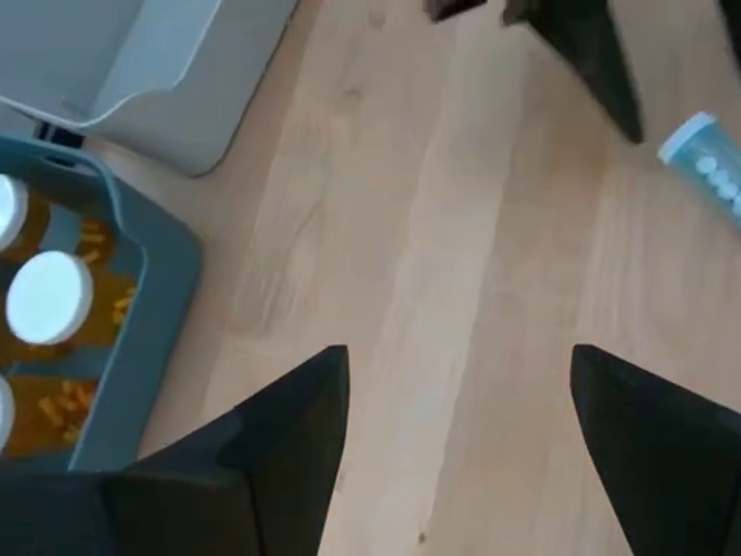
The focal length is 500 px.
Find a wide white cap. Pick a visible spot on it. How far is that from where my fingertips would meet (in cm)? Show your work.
Where the fingertips would meet: pixel (464, 370), depth ≈ 11.0 cm
Wide white cap: pixel (51, 291), depth ≈ 23.5 cm
Ahead = object depth - fingertip depth = 23.5 - 11.0 = 12.5 cm
Right of the fingertips ≈ -18.4 cm
Down from the fingertips ≈ -1.5 cm
Distance = √(ahead² + right² + down²) = √(12.5² + (-18.4)² + (-1.5)²) = 22.3 cm
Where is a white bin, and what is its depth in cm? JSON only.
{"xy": [130, 70], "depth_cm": 34.4}
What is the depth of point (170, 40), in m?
0.34
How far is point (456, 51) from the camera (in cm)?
28.3
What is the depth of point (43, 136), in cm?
33.4
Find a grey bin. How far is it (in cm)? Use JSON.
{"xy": [158, 249], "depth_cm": 25.3}
